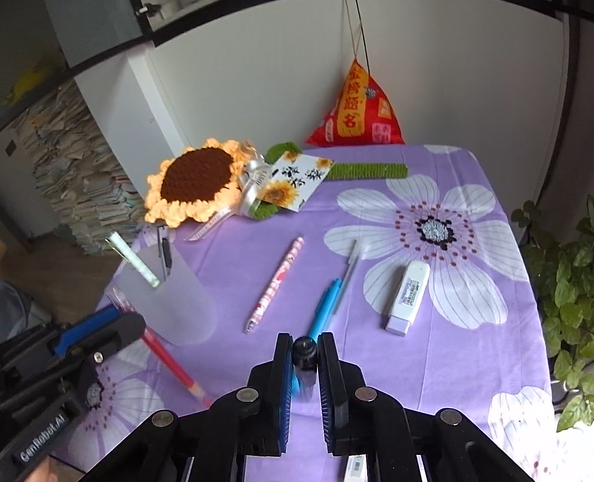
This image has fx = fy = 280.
point [285, 412]/point [235, 125] closer to camera:
point [285, 412]
point [398, 152] or point [460, 268] in front:
point [460, 268]
point [255, 266] distance from viewpoint (centimeters):
33
point [142, 243] depth (from camera) (centimeters):
43
d(point [255, 266], point [398, 152]) (centimeters):
30
